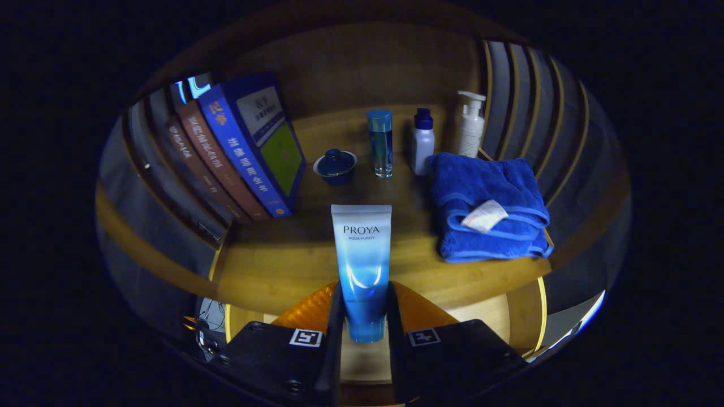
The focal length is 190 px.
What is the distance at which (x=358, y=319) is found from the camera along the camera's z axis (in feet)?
0.367

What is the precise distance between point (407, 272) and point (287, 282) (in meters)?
0.145

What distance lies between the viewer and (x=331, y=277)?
0.198m

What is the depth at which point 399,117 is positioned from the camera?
0.297 meters

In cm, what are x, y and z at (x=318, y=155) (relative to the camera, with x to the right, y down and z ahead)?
(-10.0, -13.4, 36.2)

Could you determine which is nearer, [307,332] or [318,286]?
[307,332]

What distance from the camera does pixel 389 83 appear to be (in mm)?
243

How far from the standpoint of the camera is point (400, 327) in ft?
0.239

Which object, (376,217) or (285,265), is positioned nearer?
(376,217)

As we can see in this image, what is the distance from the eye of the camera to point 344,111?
0.940ft

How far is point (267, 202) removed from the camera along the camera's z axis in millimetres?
252

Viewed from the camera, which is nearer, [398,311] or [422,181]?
[398,311]

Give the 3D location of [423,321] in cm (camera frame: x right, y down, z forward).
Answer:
(2.9, 6.4, 7.4)

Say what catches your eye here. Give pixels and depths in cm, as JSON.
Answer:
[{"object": "small white bottle", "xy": [422, 142], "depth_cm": 24.7}, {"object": "pump bottle", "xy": [470, 124], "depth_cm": 22.2}, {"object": "folded blue towel", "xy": [486, 209], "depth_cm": 15.7}, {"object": "books", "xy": [237, 152], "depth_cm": 17.8}, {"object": "tube", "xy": [362, 265], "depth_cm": 11.1}, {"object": "wooden countertop", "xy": [283, 265], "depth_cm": 21.5}]

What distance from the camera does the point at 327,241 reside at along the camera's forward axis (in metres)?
0.236

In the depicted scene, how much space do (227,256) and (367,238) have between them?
26.1 cm

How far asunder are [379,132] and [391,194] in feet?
0.352

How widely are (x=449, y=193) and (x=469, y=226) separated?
0.156 feet
